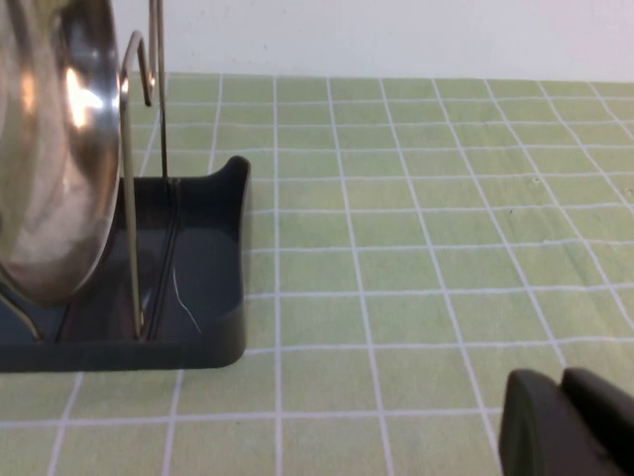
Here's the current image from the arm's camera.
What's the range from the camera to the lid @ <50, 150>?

317 mm.

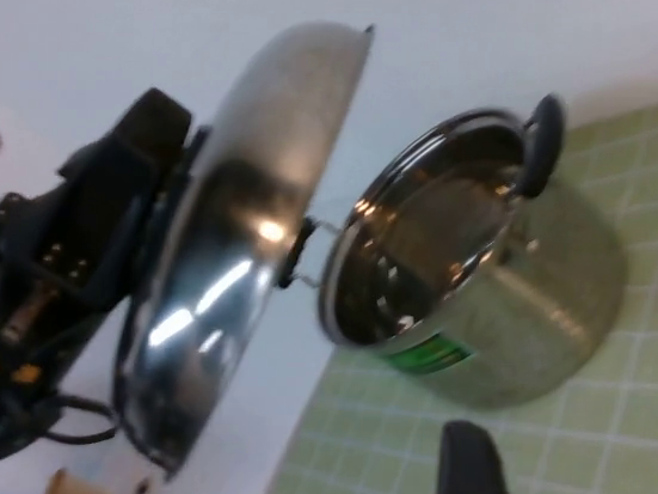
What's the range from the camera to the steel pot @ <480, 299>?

483 mm.

